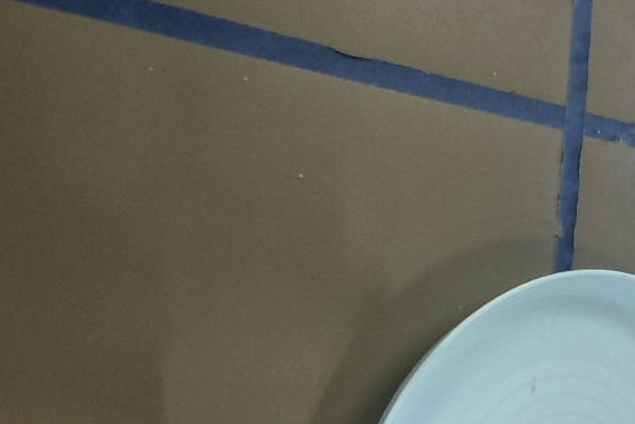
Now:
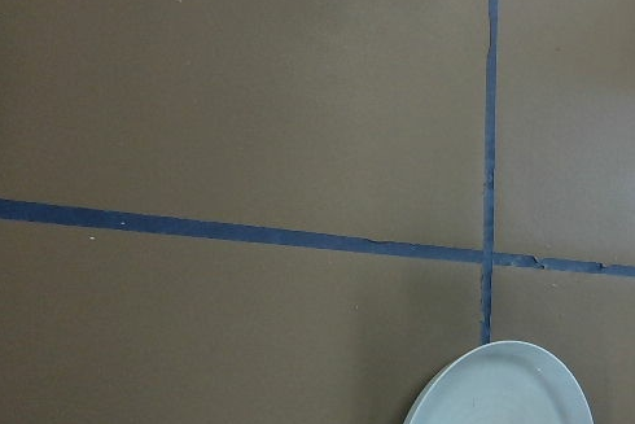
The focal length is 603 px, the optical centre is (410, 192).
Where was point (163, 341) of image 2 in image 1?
out of view
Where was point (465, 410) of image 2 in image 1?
[516, 397]
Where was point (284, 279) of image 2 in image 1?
[139, 98]
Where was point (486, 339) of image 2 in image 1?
[565, 267]
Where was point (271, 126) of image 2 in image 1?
out of view
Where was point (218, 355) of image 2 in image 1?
out of view
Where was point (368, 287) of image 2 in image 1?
[328, 140]
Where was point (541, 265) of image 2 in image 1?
out of view
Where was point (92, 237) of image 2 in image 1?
out of view
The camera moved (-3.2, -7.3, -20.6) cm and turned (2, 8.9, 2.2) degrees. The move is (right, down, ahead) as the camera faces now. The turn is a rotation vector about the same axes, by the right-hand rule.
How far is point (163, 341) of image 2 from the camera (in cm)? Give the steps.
Match in image 1: out of view, so can't triangulate
Estimated depth ≈ 33.3 cm
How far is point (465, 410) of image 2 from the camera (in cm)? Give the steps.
Match in image 1: (516, 397)
Lens distortion: small
Without the rotation = (516, 397) rotated by (-2, -8.9, -2.2) degrees = (430, 415)
Disparity in x = 430 - 465 = -35 px
Pixels from centre = 430 - 410 = 20 px
Depth = (focal length × move right - pixels from centre × move ahead) / disparity = (603 × (-3.2) - 20 × (-20.6)) / (-35) = (-1929.6 - (-412)) / (-35) = -1517.6 / (-35) = 43.4 cm
